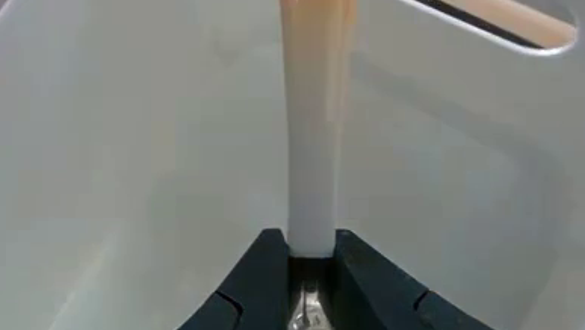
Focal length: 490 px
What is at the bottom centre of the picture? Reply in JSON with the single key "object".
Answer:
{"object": "black gripper fingers"}
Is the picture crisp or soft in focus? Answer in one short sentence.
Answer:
The picture is soft and somewhat blurry.
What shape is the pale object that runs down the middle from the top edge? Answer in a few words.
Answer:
Long, straight and narrow
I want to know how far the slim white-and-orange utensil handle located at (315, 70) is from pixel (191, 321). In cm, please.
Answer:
5.5
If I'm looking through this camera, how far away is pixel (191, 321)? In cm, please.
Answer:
6.6
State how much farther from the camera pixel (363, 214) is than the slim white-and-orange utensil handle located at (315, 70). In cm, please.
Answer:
5.8
